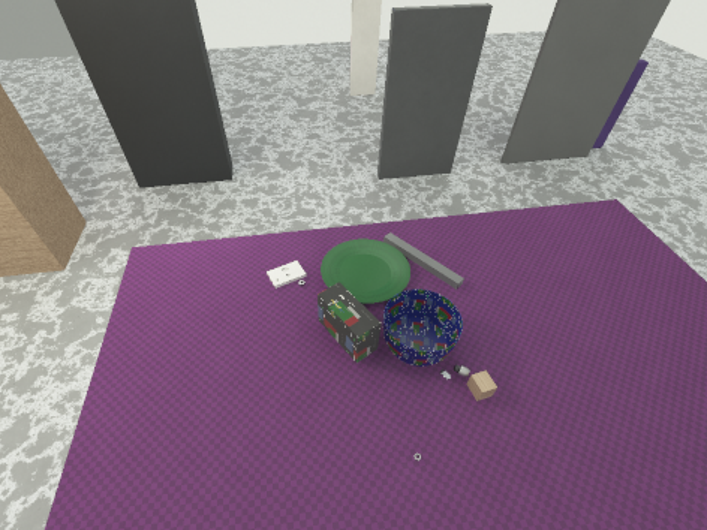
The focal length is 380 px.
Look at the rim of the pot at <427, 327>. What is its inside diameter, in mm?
about 185mm
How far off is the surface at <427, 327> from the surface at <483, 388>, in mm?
about 218mm
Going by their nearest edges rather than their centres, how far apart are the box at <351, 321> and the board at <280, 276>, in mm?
about 159mm
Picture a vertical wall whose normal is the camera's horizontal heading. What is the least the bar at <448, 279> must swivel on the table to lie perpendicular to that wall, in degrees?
about 47 degrees
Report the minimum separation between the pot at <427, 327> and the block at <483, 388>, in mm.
about 68mm
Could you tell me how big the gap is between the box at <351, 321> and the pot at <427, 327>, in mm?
about 12mm
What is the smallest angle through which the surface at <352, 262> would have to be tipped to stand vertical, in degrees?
about 88 degrees
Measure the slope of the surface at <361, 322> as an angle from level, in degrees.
about 1 degree
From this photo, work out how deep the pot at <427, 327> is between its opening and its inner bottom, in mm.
about 93mm
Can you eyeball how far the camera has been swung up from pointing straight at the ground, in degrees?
about 45 degrees
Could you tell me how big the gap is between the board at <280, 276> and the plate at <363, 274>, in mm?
about 44mm
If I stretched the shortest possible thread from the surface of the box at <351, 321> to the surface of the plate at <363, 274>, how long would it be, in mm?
about 28mm
